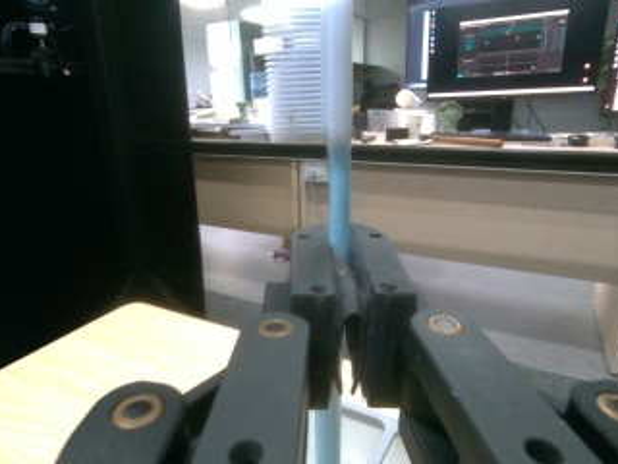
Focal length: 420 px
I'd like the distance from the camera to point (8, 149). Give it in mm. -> 1154 millimetres
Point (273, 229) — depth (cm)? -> 182.3 centimetres
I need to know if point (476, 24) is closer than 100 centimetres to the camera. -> no
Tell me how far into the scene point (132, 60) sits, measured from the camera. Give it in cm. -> 129.7 centimetres
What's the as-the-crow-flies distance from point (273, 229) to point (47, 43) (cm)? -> 102.7 centimetres
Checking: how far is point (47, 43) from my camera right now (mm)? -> 1162 millimetres
